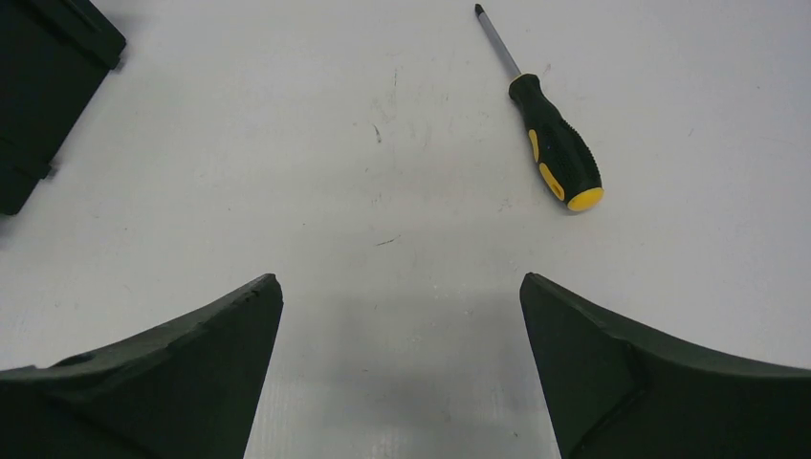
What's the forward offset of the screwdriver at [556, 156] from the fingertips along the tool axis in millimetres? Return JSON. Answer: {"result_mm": 78}
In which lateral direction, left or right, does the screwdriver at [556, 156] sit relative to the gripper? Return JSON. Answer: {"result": "right"}
